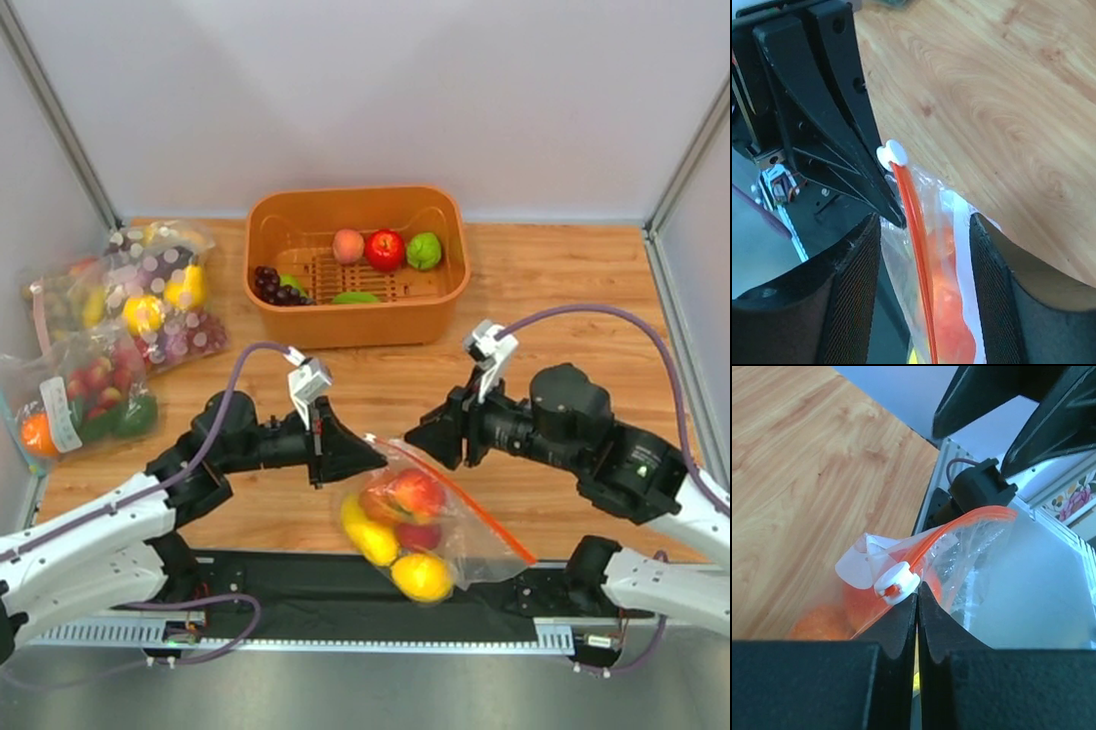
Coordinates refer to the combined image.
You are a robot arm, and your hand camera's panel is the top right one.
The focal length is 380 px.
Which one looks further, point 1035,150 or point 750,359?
point 1035,150

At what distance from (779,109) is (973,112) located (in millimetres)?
307

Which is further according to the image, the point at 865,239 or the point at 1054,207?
the point at 1054,207

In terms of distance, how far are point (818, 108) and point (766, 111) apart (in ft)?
0.107

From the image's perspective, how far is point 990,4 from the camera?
19.97 inches

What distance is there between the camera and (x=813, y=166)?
9.43 inches

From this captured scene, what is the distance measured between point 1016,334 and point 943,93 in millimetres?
454

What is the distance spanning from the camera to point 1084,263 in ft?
1.187

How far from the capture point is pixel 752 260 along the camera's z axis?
1.826 feet

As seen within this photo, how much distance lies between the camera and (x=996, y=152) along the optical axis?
1.436 feet

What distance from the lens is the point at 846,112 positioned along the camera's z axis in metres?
0.203

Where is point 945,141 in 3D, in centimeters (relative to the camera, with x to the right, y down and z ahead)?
(3.9, -5.0, 47.4)

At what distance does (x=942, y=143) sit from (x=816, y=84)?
0.299 metres

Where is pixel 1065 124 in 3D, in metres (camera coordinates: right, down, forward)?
(0.168, -0.064, 0.410)

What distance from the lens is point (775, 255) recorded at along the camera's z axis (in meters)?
0.540

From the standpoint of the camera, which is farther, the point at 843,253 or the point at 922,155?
the point at 922,155

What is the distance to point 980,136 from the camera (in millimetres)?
454

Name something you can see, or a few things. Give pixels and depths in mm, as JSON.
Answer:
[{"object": "orange-red zip strip", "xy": [914, 221], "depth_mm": 194}]
